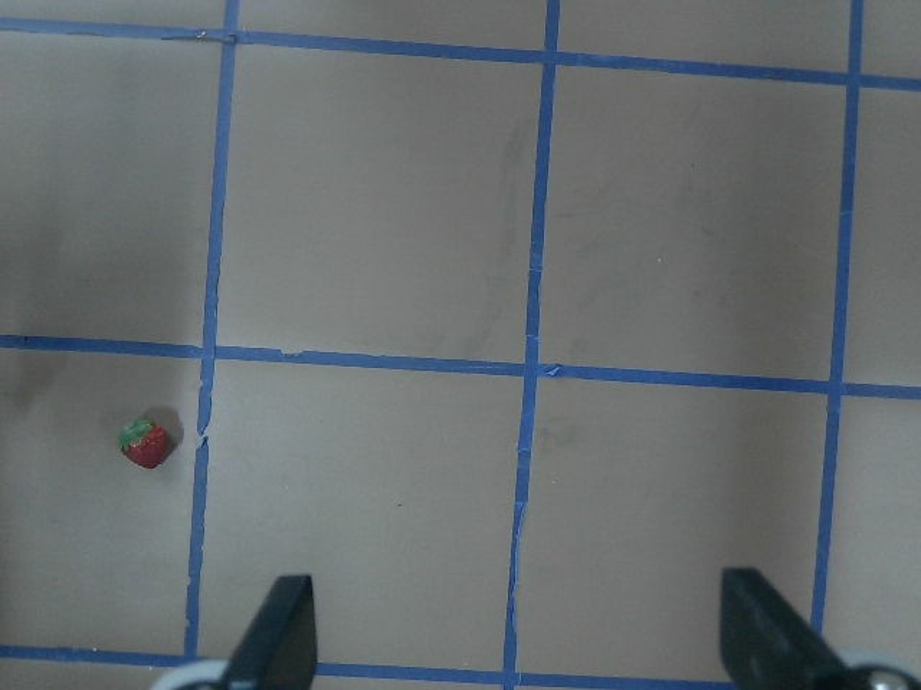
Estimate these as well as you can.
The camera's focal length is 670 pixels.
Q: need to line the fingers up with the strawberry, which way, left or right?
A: left
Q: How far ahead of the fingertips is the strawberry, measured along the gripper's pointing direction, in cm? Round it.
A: About 31 cm.
